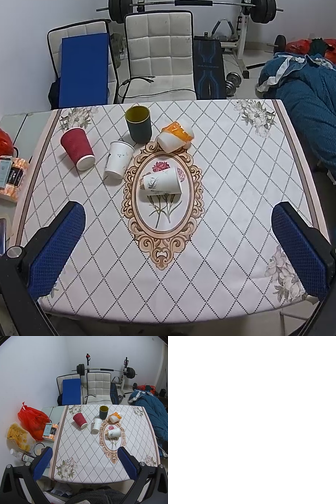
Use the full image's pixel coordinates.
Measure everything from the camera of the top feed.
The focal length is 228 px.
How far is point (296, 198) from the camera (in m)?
0.578
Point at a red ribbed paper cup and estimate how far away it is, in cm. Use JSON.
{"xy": [78, 148], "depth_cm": 61.7}
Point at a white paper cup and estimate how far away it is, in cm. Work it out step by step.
Position in the image: (118, 159)
Edge pixels: (113, 178), (124, 142)
Apparent size = √((124 - 113)² + (178 - 142)²) = 38 px
True size ≈ 10.5 cm
Distance = focal length × true size / apparent size = 228 × 10.5 / 38 = 63.0 cm
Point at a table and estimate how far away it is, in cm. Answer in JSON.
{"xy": [217, 219], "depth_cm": 55.3}
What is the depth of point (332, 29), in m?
2.217
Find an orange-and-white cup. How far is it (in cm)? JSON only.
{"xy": [176, 134], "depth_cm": 64.6}
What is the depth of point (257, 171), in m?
0.643
